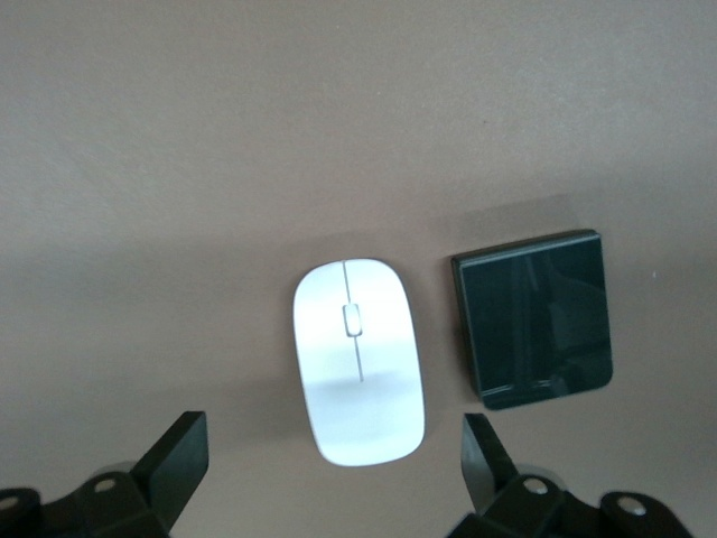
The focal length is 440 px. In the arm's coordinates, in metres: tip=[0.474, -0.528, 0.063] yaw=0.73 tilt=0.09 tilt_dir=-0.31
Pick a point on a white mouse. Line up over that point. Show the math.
White mouse: pixel (356, 359)
Where the gripper would land: (336, 388)
Gap right in the image: about 0.011 m
Gap up in the image: about 0.015 m
Image right, in the arm's axes = (cos(yaw), sin(yaw)) = (cos(0.73), sin(0.73)) = (0.745, 0.667)
Image up, in the arm's axes = (-sin(yaw), cos(yaw)) = (-0.667, 0.745)
Move = gap right * image right + gap up * image up = 0.011 * (0.745, 0.667) + 0.015 * (-0.667, 0.745) = (-0.002, 0.019) m
Target = tip + move = (0.474, -0.528) + (-0.002, 0.019) = (0.472, -0.509) m
Length of the move = sqrt((-0.002)^2 + 0.019^2) = 0.019 m
Lined up before moving (within 0.02 m)? 0.019 < 0.02, so yes
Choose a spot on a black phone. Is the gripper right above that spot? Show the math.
Black phone: pixel (534, 319)
Where the gripper would land: (336, 388)
Gap right in the image: about 0.101 m
Gap up in the image: about 0.028 m
Image right, in the arm's axes = (cos(yaw), sin(yaw)) = (cos(0.73), sin(0.73)) = (0.745, 0.667)
Image up, in the arm's axes = (-sin(yaw), cos(yaw)) = (-0.667, 0.745)
Move = gap right * image right + gap up * image up = 0.101 * (0.745, 0.667) + 0.028 * (-0.667, 0.745) = (0.057, 0.088) m
Target = tip + move = (0.474, -0.528) + (0.057, 0.088) = (0.531, -0.440) m
Length of the move = sqrt(0.057^2 + 0.088^2) = 0.105 m
Lined up (within 0.02 m)? 0.105 >= 0.02, so no
